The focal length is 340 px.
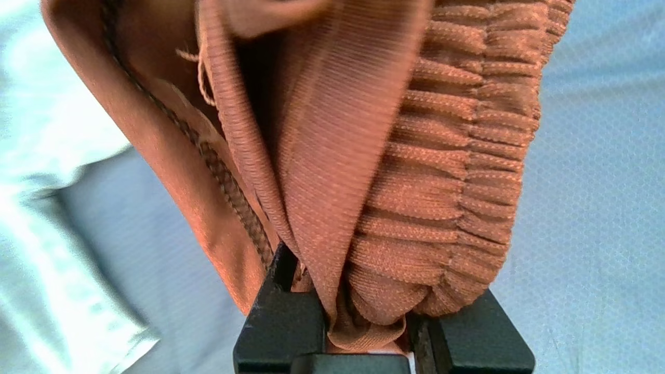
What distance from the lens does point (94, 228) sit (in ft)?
1.047

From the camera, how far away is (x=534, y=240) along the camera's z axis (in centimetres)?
27.7

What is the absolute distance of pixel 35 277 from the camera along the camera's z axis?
1.032 ft

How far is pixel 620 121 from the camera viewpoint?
25.5 centimetres

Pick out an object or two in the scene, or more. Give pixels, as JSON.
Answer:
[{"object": "gathered band", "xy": [416, 156]}]

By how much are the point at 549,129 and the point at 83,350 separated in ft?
1.547

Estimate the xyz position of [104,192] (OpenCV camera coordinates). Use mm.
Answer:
(-215, 4, 309)

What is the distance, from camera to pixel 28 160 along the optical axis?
0.969 ft

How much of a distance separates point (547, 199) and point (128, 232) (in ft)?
1.229

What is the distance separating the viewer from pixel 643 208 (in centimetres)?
26.2

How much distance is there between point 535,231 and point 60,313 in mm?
442

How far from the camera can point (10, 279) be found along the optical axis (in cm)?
31.9

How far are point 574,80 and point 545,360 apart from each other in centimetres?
24.0

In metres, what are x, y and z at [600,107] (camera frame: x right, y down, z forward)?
(0.206, -0.063, 0.256)

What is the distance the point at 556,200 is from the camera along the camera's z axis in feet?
0.884
